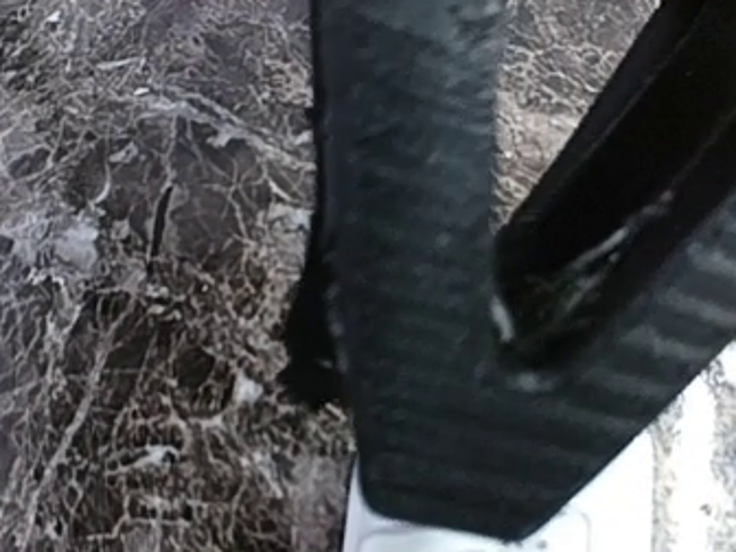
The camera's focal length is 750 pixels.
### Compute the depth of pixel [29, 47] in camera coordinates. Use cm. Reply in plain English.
Pixel [29, 47] lies at roughly 18.5 cm from the camera.

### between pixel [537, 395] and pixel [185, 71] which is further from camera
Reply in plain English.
In terms of distance to the camera, between pixel [537, 395] and pixel [185, 71] the larger belongs to pixel [185, 71].

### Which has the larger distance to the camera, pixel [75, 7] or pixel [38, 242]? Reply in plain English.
Comparing pixel [75, 7] with pixel [38, 242], the object at greater depth is pixel [75, 7].

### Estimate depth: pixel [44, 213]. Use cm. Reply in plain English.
The camera sees pixel [44, 213] at a depth of 15.9 cm.

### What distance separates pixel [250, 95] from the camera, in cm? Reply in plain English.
From where the picture was taken, pixel [250, 95] is about 17.4 cm away.

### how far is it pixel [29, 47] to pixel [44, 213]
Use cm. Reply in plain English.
The distance from pixel [29, 47] to pixel [44, 213] is 5.8 cm.

